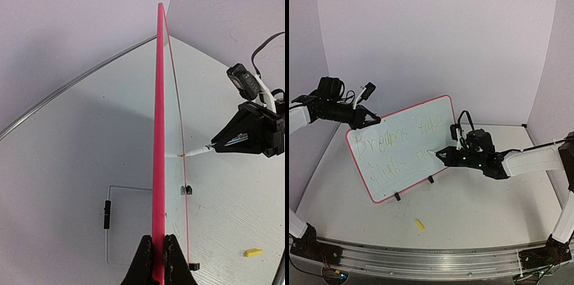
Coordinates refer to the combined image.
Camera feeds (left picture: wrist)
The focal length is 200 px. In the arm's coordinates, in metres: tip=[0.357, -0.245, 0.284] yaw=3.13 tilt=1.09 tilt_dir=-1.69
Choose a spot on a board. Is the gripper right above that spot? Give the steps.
Board: at (159, 136)
Where the gripper would land: (130, 259)
Offset right in the picture ≈ -0.005 m, ignoring height (the point only appears right of the landing spot because of the viewpoint)
Offset up in the picture ≈ 0.052 m
Picture right, in the arm's axes = (cos(yaw), sin(yaw)) = (cos(3.13), sin(3.13)) = (-1.000, 0.012)
Picture up, in the arm's axes = (-sin(yaw), cos(yaw)) = (-0.012, -1.000)
Move = offset right × picture right + offset up × picture up = -0.005 × (-1.000, 0.012) + 0.052 × (-0.012, -1.000) = (0.004, -0.052) m
New position = tip + move = (0.357, -0.245) + (0.004, -0.052) = (0.361, -0.297) m
Distance to move = √(0.004² + (-0.052)²) = 0.052 m
Lined up (within 0.02 m)? 0.052 ≥ 0.02, so no
